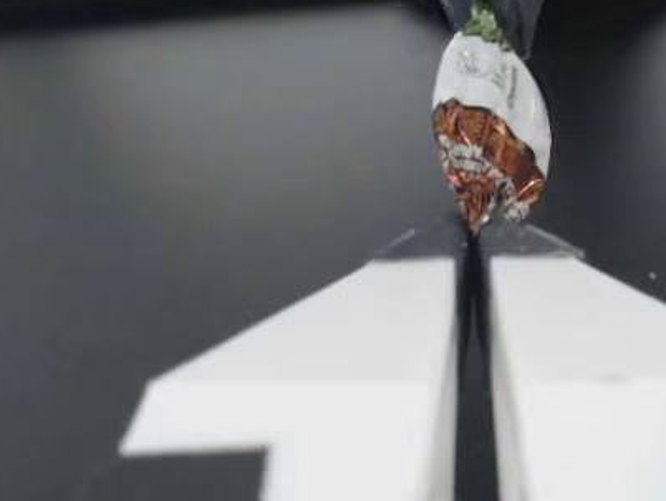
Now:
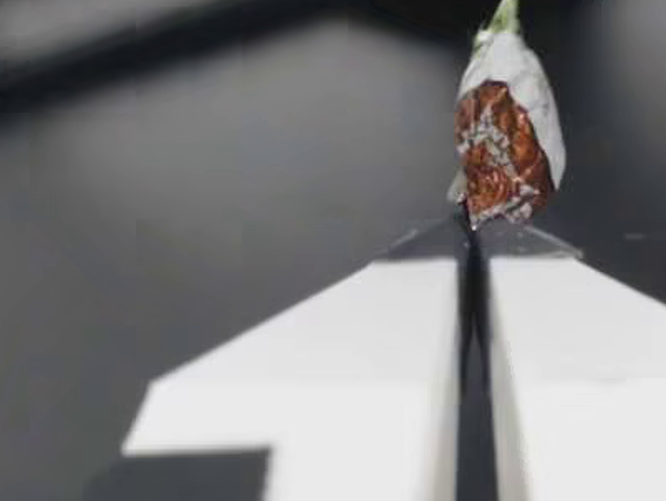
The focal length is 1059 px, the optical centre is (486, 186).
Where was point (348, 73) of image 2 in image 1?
[394, 61]
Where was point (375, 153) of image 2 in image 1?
[407, 146]
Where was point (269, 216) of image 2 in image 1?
[290, 186]
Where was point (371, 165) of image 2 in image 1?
[402, 157]
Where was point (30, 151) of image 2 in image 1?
[59, 70]
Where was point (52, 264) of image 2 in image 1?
[61, 187]
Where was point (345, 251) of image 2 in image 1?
[361, 237]
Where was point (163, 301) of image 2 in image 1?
[168, 248]
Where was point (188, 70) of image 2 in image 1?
[233, 23]
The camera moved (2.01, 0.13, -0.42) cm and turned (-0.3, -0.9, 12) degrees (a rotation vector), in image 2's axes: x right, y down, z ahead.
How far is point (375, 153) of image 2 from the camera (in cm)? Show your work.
Same point in image 1: (407, 146)
Lens distortion: small
Corrected for the turn = (407, 146) rotated by (0.3, 0.9, -12) degrees = (416, 156)
Disparity in x = 416 - 375 = 41 px
Pixels from centre = 416 - 486 = -70 px
Depth = (focal length * move right - pixels from centre * move ahead) / disparity = (1059 * 2.01 - (-70) * (-0.42)) / 41 = (2128.59 - 29.4) / 41 = 2099.19 / 41 = 51.2 cm
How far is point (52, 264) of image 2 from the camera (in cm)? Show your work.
Same point in image 1: (61, 187)
Lens distortion: small
Corrected for the turn = (61, 187) rotated by (0.3, 0.9, -12) degrees = (89, 268)
Disparity in x = 89 - 52 = 37 px
Pixels from centre = 89 - 486 = -397 px
Depth = (focal length * move right - pixels from centre * move ahead) / disparity = (1059 * 2.01 - (-397) * (-0.42)) / 37 = (2128.59 - 166.74) / 37 = 1961.85 / 37 = 53.0 cm
